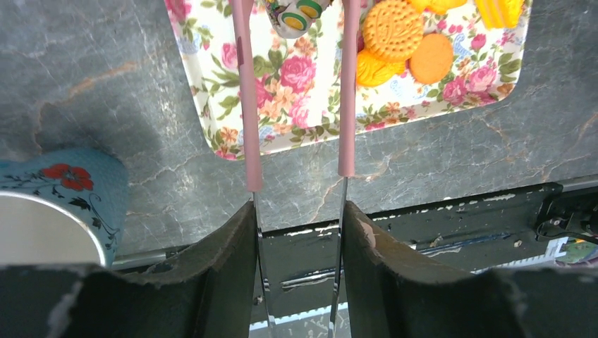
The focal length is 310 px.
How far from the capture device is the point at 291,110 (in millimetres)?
263

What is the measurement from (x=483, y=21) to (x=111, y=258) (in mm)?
344

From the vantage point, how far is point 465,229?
38.0cm

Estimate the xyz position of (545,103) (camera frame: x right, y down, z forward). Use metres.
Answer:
(0.266, -0.073, 0.332)

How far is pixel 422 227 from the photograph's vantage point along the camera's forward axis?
1.183ft

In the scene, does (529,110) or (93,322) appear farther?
(529,110)

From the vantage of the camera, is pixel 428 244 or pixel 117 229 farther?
pixel 428 244

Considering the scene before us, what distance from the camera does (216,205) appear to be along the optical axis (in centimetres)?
28.4

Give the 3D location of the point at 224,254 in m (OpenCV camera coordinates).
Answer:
(-0.022, 0.024, 0.086)

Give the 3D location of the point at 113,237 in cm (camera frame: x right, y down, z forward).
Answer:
(-11.2, 4.0, 17.8)

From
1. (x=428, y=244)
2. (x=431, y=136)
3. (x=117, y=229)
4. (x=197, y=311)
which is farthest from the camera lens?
(x=428, y=244)

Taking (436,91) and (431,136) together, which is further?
(431,136)

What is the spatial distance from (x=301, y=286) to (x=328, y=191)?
0.119 meters

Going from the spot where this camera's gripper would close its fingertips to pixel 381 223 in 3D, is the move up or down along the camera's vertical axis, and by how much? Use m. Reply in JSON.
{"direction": "down", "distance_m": 0.042}

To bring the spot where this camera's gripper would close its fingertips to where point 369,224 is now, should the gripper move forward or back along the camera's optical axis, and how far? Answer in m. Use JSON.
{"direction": "back", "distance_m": 0.038}

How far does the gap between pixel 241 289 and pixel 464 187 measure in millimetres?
324

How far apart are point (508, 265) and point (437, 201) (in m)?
0.185

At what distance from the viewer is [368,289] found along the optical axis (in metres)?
0.091

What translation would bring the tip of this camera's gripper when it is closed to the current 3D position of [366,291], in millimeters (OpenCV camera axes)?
(21, 19, -56)

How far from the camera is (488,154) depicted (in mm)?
341

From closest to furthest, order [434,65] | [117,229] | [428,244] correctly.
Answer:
[117,229]
[434,65]
[428,244]

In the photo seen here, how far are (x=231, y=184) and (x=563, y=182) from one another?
0.425m

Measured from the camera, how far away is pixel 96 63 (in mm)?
216

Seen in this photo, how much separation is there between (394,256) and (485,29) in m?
0.283

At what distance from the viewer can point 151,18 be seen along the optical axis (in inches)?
8.42

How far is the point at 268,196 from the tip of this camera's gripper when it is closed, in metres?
0.148

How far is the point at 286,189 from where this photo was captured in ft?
0.971
